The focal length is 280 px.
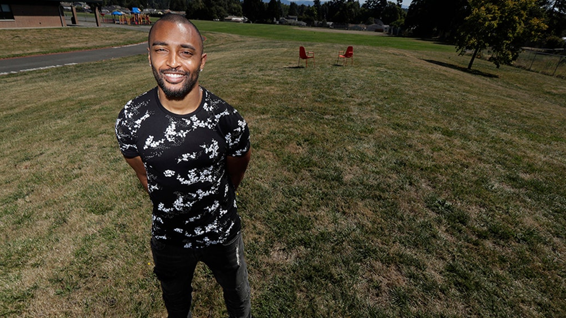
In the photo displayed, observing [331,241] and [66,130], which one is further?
[66,130]

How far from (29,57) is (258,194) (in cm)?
2600

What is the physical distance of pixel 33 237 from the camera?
150 inches

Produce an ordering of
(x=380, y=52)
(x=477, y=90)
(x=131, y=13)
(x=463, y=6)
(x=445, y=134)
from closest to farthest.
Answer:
(x=445, y=134) < (x=477, y=90) < (x=380, y=52) < (x=463, y=6) < (x=131, y=13)

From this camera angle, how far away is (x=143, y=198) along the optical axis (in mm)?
4565

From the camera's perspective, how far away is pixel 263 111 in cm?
824

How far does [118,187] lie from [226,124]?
4009mm

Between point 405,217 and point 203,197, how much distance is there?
135 inches

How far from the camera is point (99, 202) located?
4.50m

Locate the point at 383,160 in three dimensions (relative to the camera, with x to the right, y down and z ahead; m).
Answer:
(2.08, 0.03, 5.78)

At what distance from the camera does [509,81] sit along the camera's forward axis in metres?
18.8

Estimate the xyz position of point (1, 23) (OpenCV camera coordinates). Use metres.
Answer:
(-31.09, -14.98, 30.20)

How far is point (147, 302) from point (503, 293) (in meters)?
3.95

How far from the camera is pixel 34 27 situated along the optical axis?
32.8 m

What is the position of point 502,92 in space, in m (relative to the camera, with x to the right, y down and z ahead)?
(10.70, -3.26, 13.65)

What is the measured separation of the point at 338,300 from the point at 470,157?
4.82 meters

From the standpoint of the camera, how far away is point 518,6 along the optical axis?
61.6ft

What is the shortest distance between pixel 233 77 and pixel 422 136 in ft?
27.5

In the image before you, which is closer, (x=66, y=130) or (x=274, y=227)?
(x=274, y=227)

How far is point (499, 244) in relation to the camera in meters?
3.81

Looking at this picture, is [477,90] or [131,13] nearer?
[477,90]

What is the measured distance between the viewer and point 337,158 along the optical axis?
582 cm

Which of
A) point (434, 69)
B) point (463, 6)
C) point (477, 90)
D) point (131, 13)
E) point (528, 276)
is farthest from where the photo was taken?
point (131, 13)
